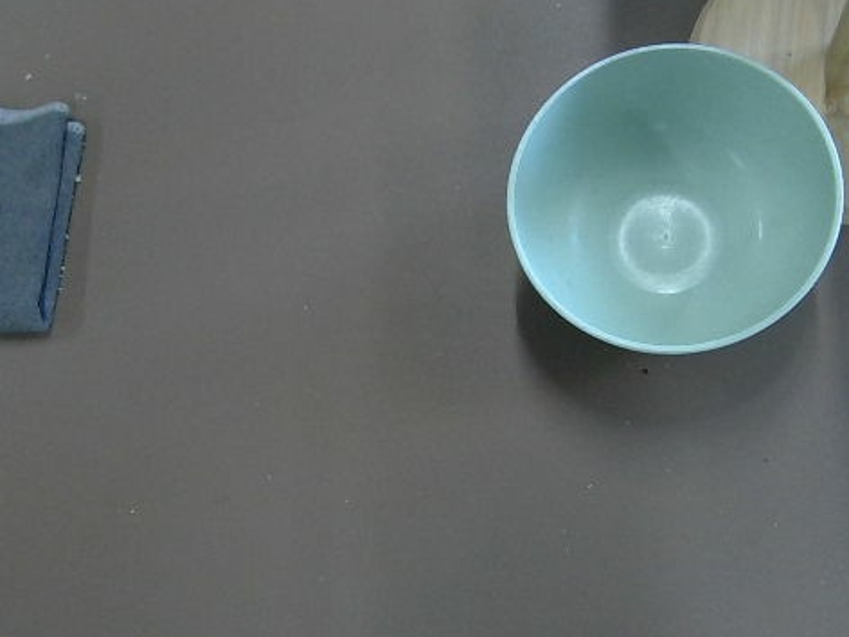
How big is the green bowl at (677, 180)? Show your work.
Actual size ≈ 13.4 cm
Edges: (508, 198), (842, 198)
Apparent size = 842 - 508 = 334 px
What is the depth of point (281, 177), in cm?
43.2
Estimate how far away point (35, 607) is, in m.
0.403
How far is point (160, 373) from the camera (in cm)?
41.9
